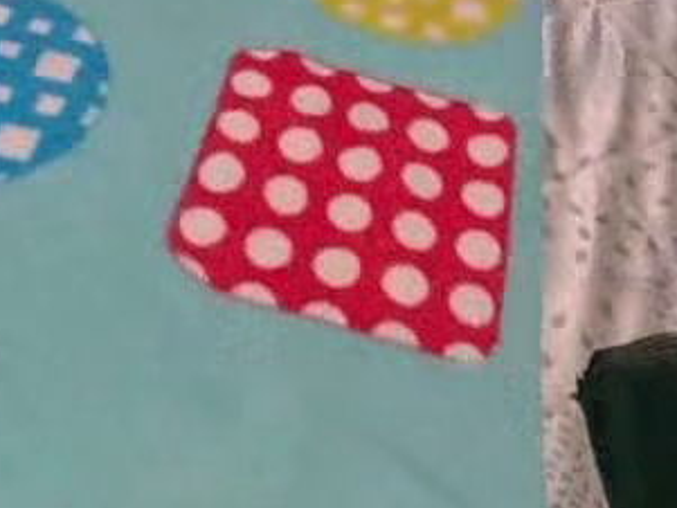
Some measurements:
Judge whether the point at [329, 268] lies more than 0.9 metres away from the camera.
No
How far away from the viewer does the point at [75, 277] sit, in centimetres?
About 32.3 centimetres
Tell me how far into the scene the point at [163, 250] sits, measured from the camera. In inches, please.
About 13.5 inches
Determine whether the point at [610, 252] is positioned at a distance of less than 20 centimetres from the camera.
No
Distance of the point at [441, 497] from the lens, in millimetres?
About 309 millimetres
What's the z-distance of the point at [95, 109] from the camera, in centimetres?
About 37.9 centimetres
